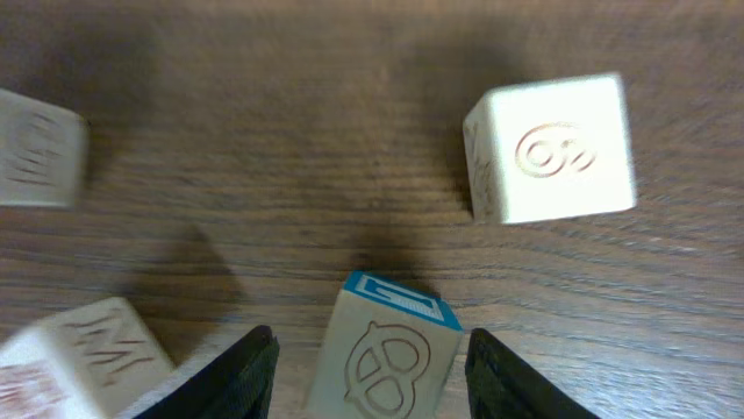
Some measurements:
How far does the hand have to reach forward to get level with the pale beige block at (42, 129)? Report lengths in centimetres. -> About 4.0 centimetres, forward only.
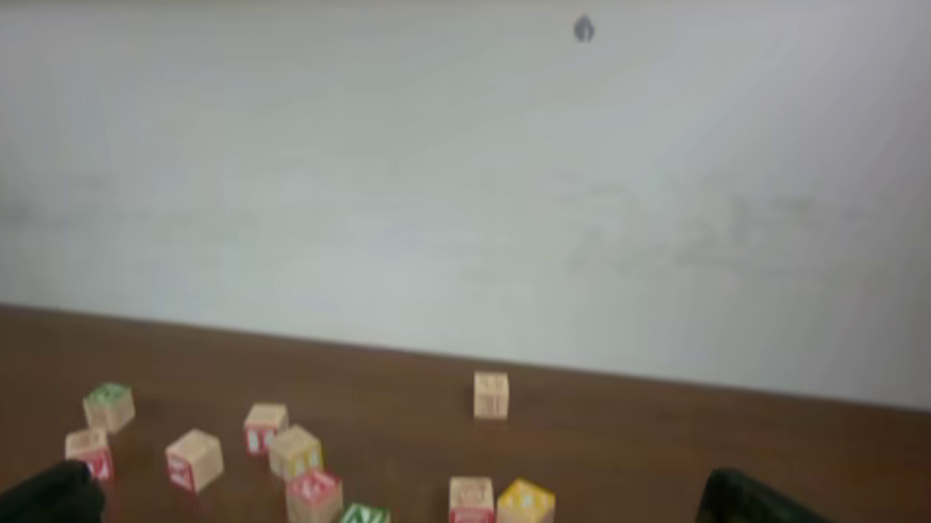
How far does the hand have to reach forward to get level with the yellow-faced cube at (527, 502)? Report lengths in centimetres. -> About 25.5 centimetres, forward only.
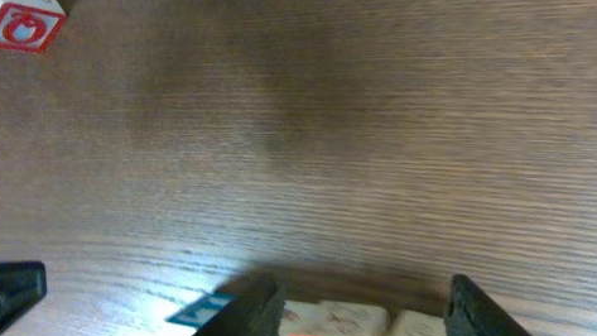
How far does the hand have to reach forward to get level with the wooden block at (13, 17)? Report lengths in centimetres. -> About 13.8 centimetres, forward only.
